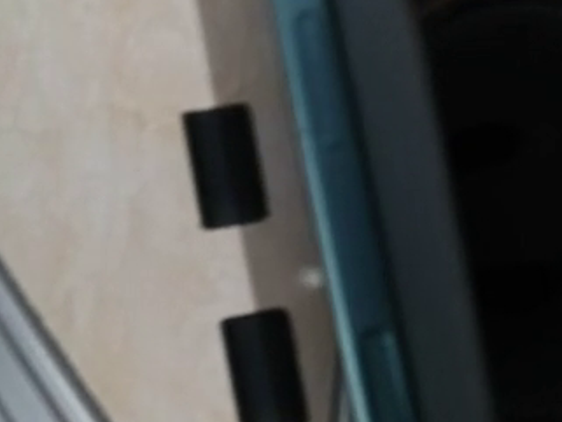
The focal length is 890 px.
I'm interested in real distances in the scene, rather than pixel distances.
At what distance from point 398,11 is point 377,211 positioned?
0.087 feet

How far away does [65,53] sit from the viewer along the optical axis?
25.7cm

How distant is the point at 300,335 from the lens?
0.144 meters

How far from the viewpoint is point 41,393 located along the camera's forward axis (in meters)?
0.289

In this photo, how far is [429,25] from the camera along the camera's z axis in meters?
0.154

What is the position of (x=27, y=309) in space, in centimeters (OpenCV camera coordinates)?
(-8.5, 3.3, 29.1)

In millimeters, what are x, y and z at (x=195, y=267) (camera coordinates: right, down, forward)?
(-22, 14, 225)

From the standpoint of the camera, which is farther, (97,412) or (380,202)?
(97,412)

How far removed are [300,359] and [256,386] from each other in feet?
0.067

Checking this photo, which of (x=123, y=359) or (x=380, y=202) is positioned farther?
(x=123, y=359)

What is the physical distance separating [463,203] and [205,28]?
9.1cm

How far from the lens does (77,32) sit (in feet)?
0.825

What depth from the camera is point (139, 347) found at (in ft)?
0.811

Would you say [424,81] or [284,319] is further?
[284,319]

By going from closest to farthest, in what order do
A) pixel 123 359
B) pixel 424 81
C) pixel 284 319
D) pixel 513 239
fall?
pixel 424 81
pixel 513 239
pixel 284 319
pixel 123 359

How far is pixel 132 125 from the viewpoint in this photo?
0.781ft

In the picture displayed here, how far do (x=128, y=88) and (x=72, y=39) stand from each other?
31 millimetres

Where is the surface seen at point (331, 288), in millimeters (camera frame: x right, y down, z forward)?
(6, 9, 108)

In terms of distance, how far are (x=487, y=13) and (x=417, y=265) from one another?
2.50 inches

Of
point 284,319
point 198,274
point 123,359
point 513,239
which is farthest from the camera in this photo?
point 123,359

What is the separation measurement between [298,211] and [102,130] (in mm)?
137

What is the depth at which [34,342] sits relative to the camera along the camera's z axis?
289 mm

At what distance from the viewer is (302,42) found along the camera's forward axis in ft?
0.370
